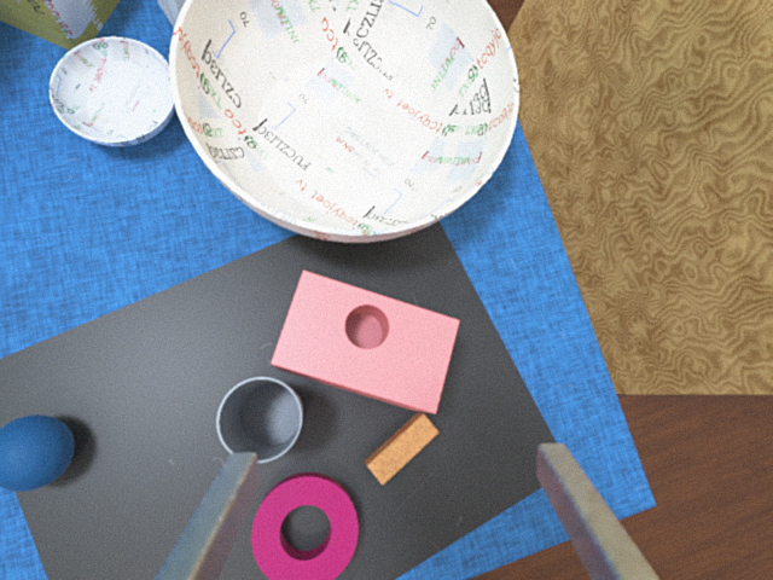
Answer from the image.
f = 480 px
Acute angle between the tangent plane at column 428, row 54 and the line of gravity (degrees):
36 deg
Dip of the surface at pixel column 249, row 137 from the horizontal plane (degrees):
46 deg
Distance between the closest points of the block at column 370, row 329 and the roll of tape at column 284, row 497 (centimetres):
5.7cm
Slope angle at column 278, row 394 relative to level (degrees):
0 deg
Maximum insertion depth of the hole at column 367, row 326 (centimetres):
3.0cm
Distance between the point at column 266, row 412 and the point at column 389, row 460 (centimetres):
8.9cm
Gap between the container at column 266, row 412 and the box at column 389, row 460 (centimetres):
4.9cm
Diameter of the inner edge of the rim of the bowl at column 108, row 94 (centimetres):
7.8cm
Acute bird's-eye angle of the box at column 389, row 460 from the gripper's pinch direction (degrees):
39 deg
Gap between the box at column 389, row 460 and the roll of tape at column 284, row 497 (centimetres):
2.1cm
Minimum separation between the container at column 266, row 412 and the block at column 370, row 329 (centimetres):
0.7cm
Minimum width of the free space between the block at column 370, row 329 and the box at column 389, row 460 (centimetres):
0.5cm
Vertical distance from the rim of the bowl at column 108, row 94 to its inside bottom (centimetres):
2.1cm
